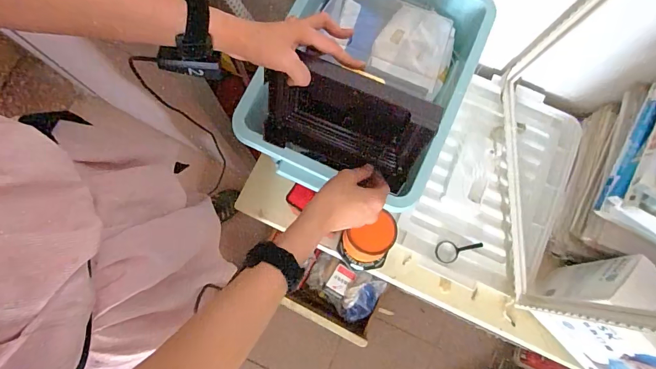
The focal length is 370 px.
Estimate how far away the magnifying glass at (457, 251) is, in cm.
72.5
